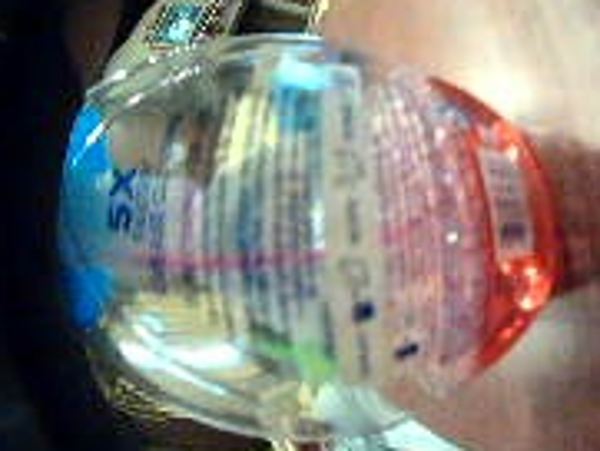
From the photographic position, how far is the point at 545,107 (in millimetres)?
68

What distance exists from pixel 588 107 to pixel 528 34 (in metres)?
0.051

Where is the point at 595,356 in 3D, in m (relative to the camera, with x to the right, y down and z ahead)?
(0.101, 0.063, 0.054)

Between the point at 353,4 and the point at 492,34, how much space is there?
30.9 centimetres

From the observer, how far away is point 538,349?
8.0 cm

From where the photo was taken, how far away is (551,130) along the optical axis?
67 mm

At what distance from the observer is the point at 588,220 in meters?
0.057

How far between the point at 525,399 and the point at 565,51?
17.1 cm

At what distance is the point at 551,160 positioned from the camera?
2.74 inches

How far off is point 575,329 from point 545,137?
0.085 metres

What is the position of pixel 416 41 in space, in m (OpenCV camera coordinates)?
(0.073, -0.137, 0.157)

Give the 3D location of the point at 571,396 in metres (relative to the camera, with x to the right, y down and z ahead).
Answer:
(0.099, 0.088, 0.063)

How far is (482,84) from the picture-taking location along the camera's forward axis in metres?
0.101

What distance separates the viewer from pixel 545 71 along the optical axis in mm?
65

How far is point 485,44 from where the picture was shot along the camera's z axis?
0.312 feet

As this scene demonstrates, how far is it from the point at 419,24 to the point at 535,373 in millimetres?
241

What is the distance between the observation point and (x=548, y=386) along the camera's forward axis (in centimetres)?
7.4
